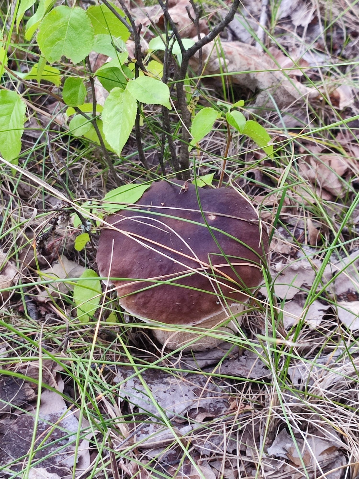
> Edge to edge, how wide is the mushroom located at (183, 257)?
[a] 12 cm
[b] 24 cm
a
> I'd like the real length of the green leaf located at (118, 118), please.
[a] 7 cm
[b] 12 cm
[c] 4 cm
c
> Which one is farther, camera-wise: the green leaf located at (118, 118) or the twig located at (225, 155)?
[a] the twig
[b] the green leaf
a
